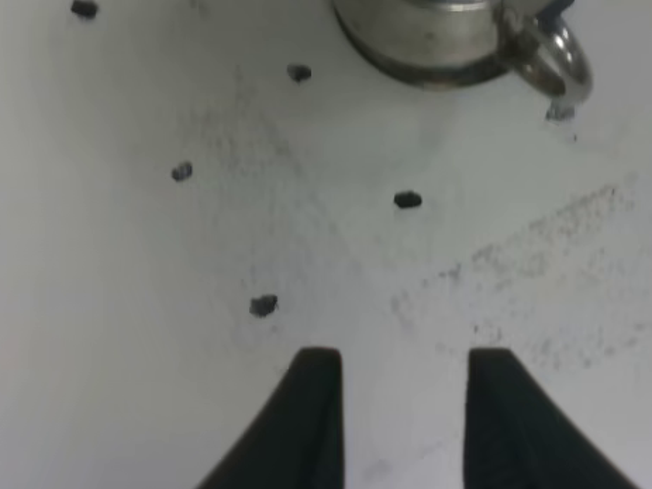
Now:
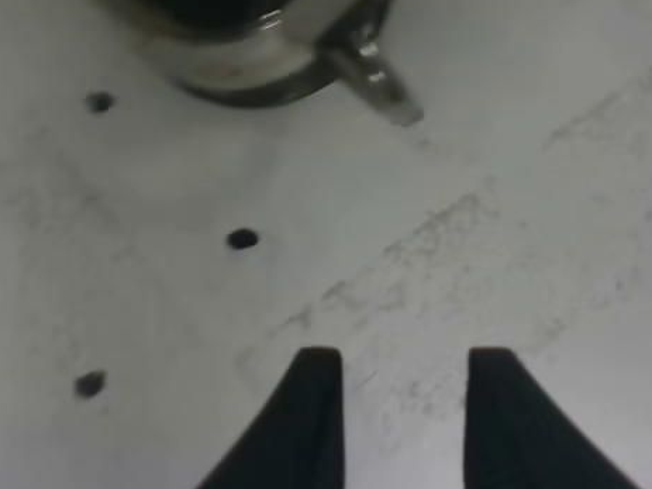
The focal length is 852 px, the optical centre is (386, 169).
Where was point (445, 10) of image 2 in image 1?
[601, 28]
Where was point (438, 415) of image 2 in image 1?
[566, 375]
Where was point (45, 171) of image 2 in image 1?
[248, 122]
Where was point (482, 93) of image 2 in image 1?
[627, 101]
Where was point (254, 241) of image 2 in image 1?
[417, 203]
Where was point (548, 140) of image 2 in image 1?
out of view
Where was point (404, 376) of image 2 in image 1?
[538, 337]
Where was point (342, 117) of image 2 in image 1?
[504, 107]
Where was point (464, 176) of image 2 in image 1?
[605, 169]
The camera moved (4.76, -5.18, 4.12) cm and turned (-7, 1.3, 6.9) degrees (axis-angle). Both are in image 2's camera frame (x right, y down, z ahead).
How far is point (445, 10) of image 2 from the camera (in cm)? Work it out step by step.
Match in image 1: (601, 28)
Lens distortion: small
Without the rotation = (601, 28) rotated by (7, -1.3, -6.9) degrees = (561, -105)
Parallax in x = 561 - 445 = 116 px
Pixels from centre = 561 - 386 = 175 px
Depth = (focal length · move right - pixels from centre · move ahead) / parallax = (852 · 4.76 - 175 · 4.12) / 116 = (4055.52 - 721) / 116 = 3334.52 / 116 = 28.7 cm
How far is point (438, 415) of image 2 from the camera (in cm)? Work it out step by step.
Match in image 1: (566, 375)
Lens distortion: small
Without the rotation = (566, 375) rotated by (7, -1.3, -6.9) degrees = (559, 246)
Parallax in y = 246 - 415 = -169 px
Pixels from centre = 246 - 169 = 77 px
Depth = (focal length · move down - pixels from centre · move ahead) / parallax = (852 · (-5.18) - 77 · 4.12) / (-169) = (-4413.36 - 317.24) / (-169) = -4730.6 / (-169) = 28.0 cm
